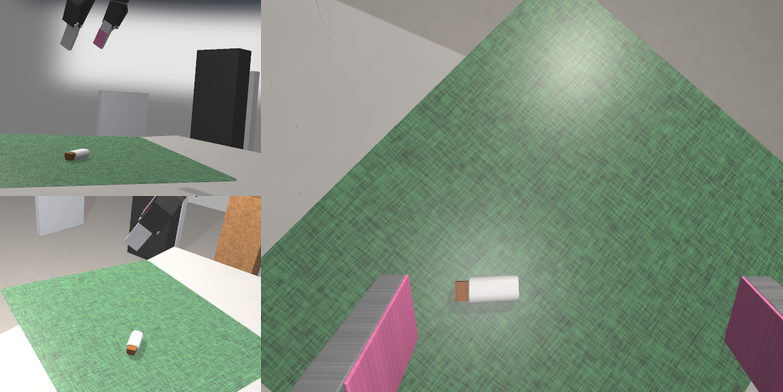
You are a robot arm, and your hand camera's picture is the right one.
How much distance separates the camera from point (518, 111) in inches? Just the number.
=> 12.6
The plug seen at (488, 289) is how far from point (498, 314) in inches? Just the number.
=> 1.1
What depth does the camera see point (590, 277) at in inches? Just the number.
=> 12.0
